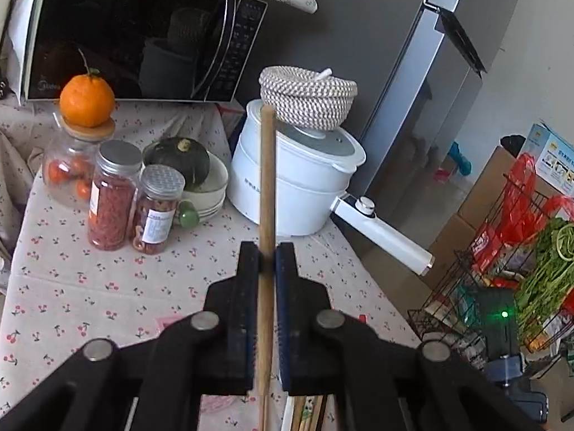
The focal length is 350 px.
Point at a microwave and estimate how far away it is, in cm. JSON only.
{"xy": [164, 29], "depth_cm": 55.0}
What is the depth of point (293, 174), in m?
0.548
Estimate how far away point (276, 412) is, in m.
0.317
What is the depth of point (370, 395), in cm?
5.3
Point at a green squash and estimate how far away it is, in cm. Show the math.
Location: (183, 154)
Endpoints: (153, 142), (207, 175)
Size in the image = sqrt((207 - 153)^2 + (175 - 142)^2) = 63 px
Real size ≈ 10.4 cm
Depth = focal length * real size / size in the image = 350 * 10.4 / 63 = 57.8 cm
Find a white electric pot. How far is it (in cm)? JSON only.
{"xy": [316, 164], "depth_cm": 53.5}
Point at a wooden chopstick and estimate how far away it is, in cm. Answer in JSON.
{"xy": [269, 242], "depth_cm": 12.1}
